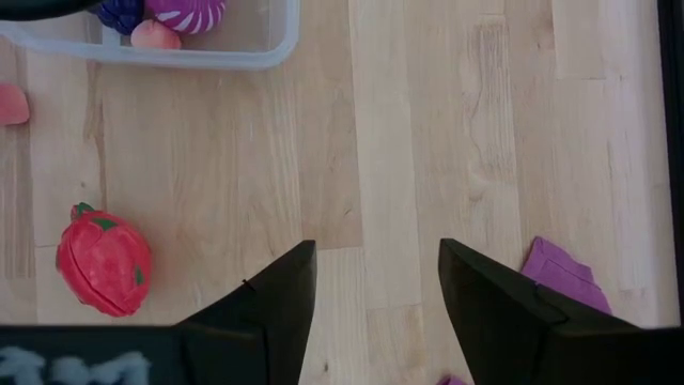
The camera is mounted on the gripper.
Q: Robot self-check: advance 80 mm in gripper direction; still short of the small pink fruit near column 153, row 35?
A) Yes
B) No
A: A
Q: Looking at the image, how far left or right of the fingertips is the pink ball near column 190, row 16?
A) right 111 mm
B) left 111 mm
A: B
Q: Estimate how far the small pink fruit near column 153, row 35 sits to the left or right of the gripper tips.
A) right 134 mm
B) left 134 mm
A: B
Q: What's the remaining forward stroke to the pink ball near column 190, row 16?
A) 155 mm
B) 285 mm
A: A
